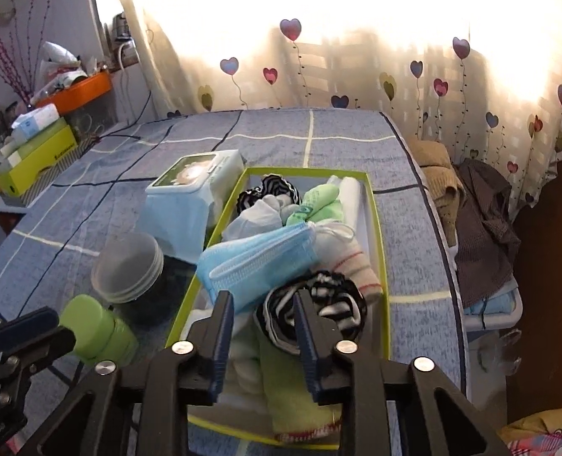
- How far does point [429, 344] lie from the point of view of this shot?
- 17.2 cm
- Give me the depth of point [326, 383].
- 6.7 cm
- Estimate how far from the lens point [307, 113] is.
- 54.9 cm
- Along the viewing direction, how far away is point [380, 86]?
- 57.2 cm
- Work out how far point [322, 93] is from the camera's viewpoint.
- 60.8 cm
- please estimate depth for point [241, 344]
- 15.6 cm
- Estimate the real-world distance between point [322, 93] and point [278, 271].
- 58.8 cm
